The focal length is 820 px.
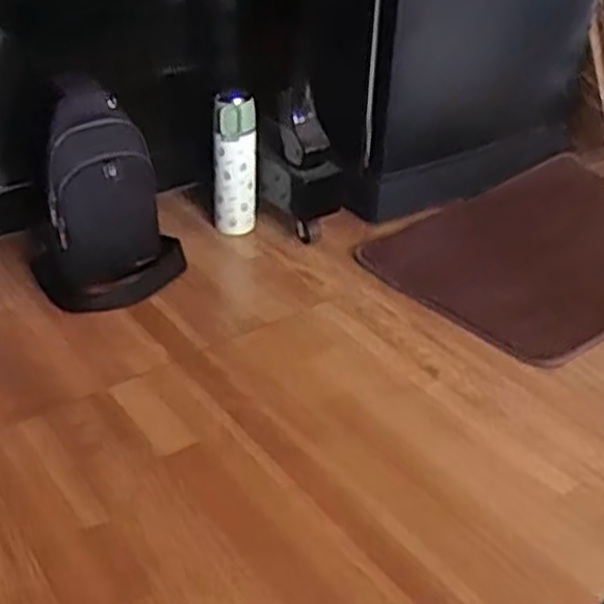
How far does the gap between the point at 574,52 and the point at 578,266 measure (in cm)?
41.0

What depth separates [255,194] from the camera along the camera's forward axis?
4.338 feet

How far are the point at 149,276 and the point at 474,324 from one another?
1.575ft

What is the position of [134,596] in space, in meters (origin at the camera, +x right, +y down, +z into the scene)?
(-0.162, 0.285, 0.791)

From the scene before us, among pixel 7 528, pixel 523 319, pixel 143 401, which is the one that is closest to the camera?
pixel 7 528

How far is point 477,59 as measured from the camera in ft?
4.41

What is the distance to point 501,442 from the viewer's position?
3.158ft

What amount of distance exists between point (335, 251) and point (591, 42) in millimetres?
560

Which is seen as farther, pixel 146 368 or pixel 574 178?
pixel 574 178

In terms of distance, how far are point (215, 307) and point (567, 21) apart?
0.75 m

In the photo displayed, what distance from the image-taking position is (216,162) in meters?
1.25

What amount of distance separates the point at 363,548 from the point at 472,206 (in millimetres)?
704

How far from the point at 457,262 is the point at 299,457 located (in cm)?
44.2

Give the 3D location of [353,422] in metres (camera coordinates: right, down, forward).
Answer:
(0.060, 0.141, 0.967)

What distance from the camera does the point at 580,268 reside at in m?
1.22

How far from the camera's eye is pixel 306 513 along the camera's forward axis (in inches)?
33.38

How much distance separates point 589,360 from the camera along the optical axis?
1073 millimetres

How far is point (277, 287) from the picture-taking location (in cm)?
123.0

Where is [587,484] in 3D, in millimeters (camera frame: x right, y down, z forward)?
(309, 198, 910)

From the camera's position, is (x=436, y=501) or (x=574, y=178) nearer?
(x=436, y=501)

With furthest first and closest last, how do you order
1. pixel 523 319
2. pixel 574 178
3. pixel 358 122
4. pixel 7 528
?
pixel 574 178
pixel 358 122
pixel 523 319
pixel 7 528

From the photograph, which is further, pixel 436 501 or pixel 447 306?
pixel 447 306

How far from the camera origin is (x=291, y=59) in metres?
1.17
